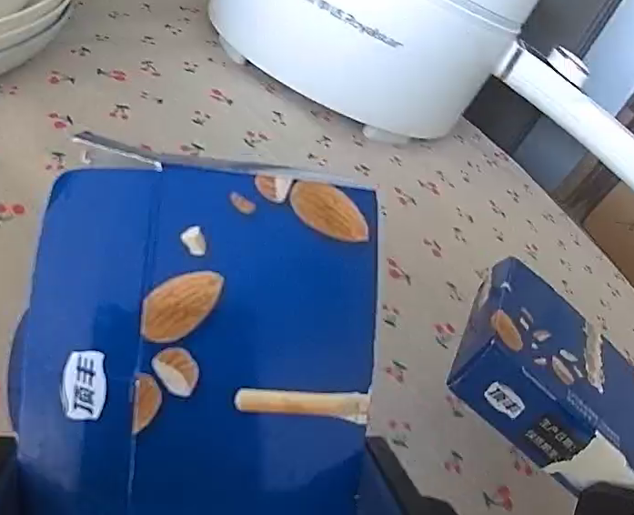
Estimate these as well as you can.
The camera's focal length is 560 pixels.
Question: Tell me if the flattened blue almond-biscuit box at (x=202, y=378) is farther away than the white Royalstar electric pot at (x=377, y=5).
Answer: no

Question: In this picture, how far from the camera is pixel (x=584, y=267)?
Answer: 41.8 centimetres

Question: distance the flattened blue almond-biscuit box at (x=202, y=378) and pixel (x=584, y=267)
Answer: 39.6 centimetres

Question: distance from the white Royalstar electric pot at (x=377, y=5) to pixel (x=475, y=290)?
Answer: 17.4 centimetres

